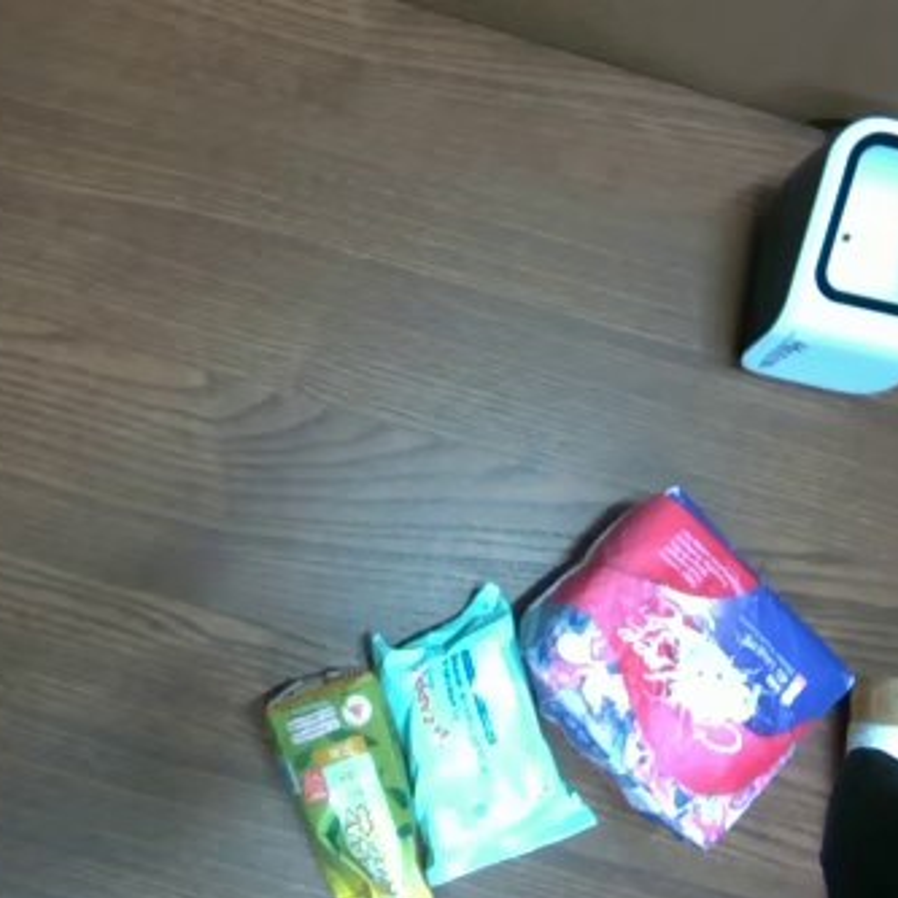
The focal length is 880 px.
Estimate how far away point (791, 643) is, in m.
0.424
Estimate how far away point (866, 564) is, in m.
0.493
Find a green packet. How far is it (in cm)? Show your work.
Pixel: (327, 713)
Opposite edges: (310, 838), (412, 802)
Span in pixels = √((412 - 310)² + (838 - 802)²) = 108 px
Real span ≈ 5.0 cm
Distance from the camera = focal length · real span / span in pixels = 880 · 5.0 / 108 = 40.7 cm
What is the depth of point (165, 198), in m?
0.494
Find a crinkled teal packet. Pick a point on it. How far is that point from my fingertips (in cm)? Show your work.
Where the fingertips would meet: pixel (343, 799), depth ≈ 9.5 cm
Crinkled teal packet: pixel (500, 807), depth ≈ 43.1 cm
Forward = object depth - fingertip depth = 43.1 - 9.5 = 33.6 cm
Right of the fingertips ≈ 7.4 cm
Down from the fingertips ≈ 12.3 cm
Distance = √(forward² + right² + down²) = √(33.6² + 7.4² + 12.3²) = 36.5 cm
